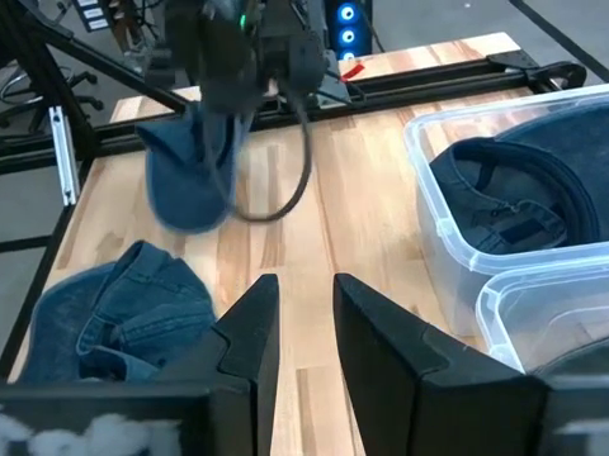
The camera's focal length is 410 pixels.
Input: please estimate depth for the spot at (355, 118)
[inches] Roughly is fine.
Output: about 26 inches
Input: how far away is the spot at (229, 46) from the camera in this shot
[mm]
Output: about 330 millimetres
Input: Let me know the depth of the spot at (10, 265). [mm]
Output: about 1692 millimetres
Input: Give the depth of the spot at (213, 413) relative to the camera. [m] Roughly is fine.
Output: about 0.03 metres
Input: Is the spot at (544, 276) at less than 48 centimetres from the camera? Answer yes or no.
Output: yes
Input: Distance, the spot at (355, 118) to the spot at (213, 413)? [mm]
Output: about 667 millimetres
